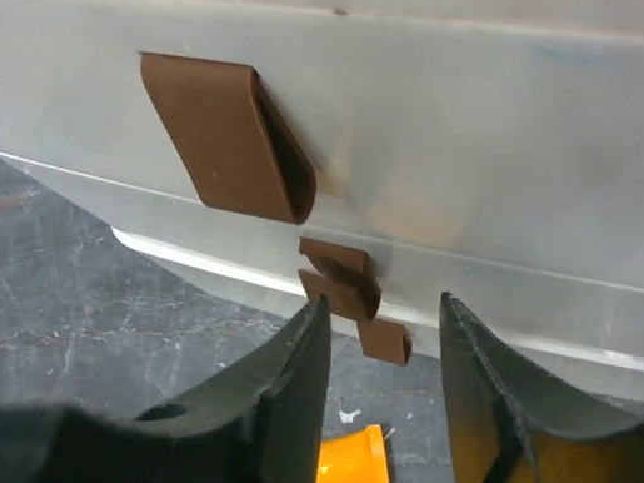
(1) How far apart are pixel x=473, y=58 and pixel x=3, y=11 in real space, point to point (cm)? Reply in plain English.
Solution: Best guess: 7.3 cm.
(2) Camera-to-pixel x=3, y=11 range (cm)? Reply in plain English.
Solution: Roughly 9.0 cm.
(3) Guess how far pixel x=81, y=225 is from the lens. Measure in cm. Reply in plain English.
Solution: Looks like 36.2 cm.
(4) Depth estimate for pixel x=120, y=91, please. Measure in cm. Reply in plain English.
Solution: It's 10.1 cm away.
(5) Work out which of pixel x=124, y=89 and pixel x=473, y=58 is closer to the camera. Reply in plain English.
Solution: Closer: pixel x=473, y=58
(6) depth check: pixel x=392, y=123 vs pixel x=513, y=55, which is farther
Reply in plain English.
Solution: Pixel x=392, y=123, it's more distant.
